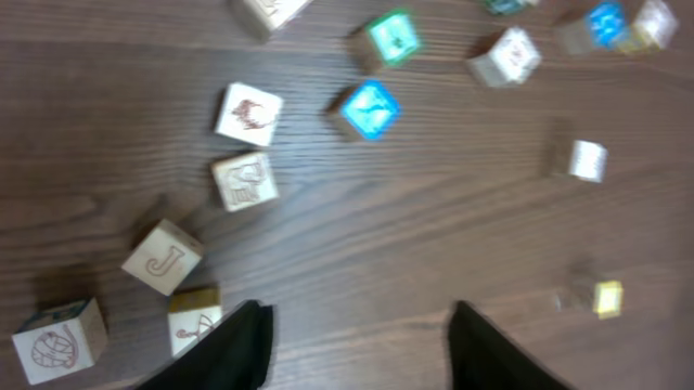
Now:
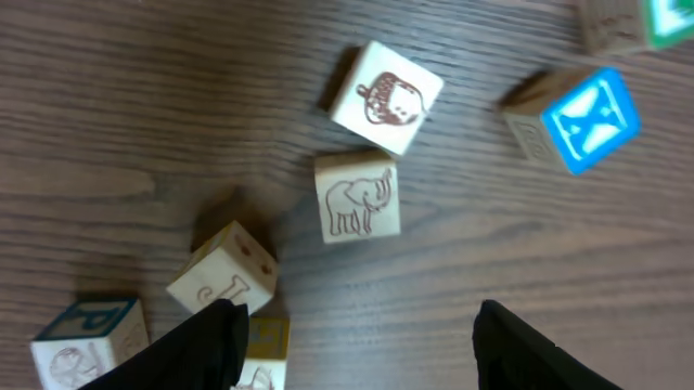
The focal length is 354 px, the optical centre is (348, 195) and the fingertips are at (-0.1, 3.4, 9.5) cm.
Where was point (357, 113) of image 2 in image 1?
[231, 125]
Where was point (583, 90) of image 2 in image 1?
[360, 93]
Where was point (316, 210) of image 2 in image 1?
[219, 192]
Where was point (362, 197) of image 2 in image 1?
[247, 176]
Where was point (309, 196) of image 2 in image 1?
[214, 190]
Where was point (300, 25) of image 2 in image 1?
[186, 81]
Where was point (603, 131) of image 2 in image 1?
[382, 114]
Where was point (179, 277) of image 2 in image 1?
[129, 257]
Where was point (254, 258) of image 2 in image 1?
[183, 236]
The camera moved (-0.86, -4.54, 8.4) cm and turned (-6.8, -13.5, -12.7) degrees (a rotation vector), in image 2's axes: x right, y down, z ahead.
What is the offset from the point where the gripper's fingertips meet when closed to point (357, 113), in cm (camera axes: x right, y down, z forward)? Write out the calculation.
Same point in image 1: (231, 125)
Lens distortion: small
Without the rotation = (231, 125) rotated by (6.8, 13.5, 12.7) degrees = (338, 69)
Parallax in y = 69 - 113 = -44 px
Pixels from centre = 69 - 195 = -126 px
Depth = (focal length * move down - pixels from centre * move ahead) / parallax = (354 * (-4.54) - (-126) * 8.4) / (-44) = (-1607.16 - (-1058.4)) / (-44) = -548.76 / (-44) = 12.5 cm
Right of the camera = (x - centre x) * depth / focal length = (357 - 348) * 12.5 / 354 = 0.3 cm
Down from the camera = (y - centre y) * depth / focal length = (113 - 195) * 12.5 / 354 = -2.9 cm
From the fingertips = (right, down, depth) - fingertips = (0.3, -2.9, 12.5) - (-0.1, 3.4, 9.5) = (0.4, -6.3, 3.0) cm
Between the fingers? no
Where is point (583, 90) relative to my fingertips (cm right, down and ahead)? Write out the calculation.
Same point in image 1: (360, 93)
Lens distortion: small
Without the rotation = (360, 93) rotated by (6.8, 13.5, 12.7) degrees = (477, 55)
Parallax in x = 477 - 583 = -106 px
Pixels from centre = 477 - 348 = 129 px
Depth = (focal length * move right - pixels from centre * move ahead) / parallax = (354 * (-0.86) - 129 * 8.4) / (-106) = (-304.44 - 1083.6) / (-106) = -1388.04 / (-106) = 13.1 cm
Right of the camera ≈ 8.9 cm
Down from the camera ≈ -3.9 cm
From the fingertips = (right, down, depth) - fingertips = (8.9, -3.9, 13.1) - (-0.1, 3.4, 9.5) = (9.0, -7.3, 3.6) cm
Between the fingers? no
